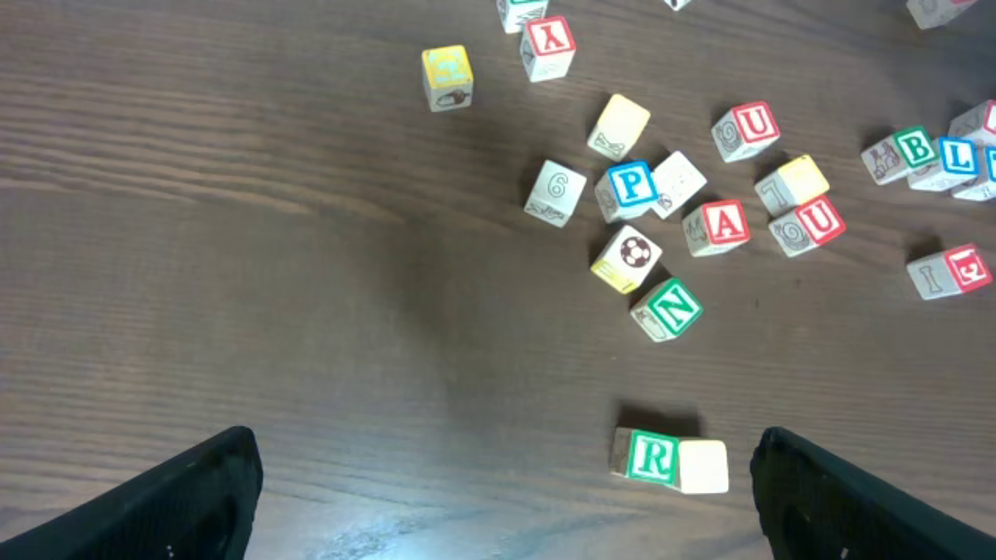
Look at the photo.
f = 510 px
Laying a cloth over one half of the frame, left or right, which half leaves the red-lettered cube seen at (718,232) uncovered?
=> left
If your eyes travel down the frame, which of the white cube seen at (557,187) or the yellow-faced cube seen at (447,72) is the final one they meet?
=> the white cube
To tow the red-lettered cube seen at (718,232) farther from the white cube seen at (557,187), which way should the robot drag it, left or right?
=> right
